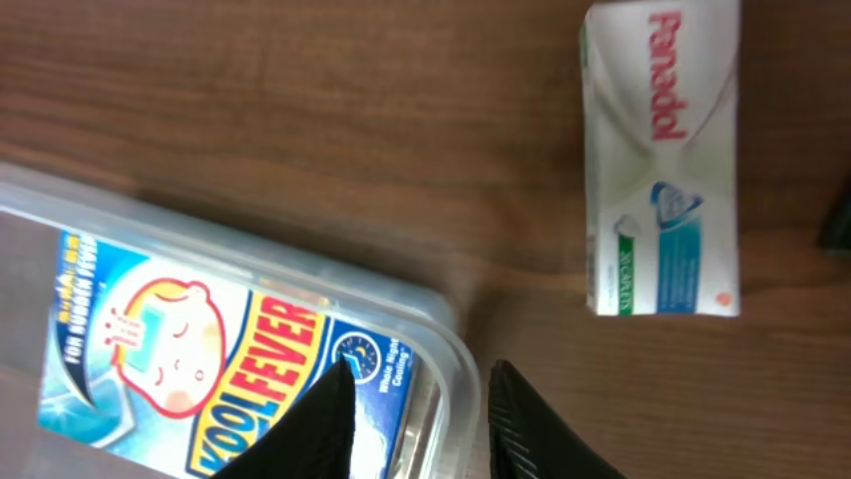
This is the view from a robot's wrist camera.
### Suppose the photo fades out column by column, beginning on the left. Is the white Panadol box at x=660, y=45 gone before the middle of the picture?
no

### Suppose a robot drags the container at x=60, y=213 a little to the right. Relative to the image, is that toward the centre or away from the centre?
toward the centre

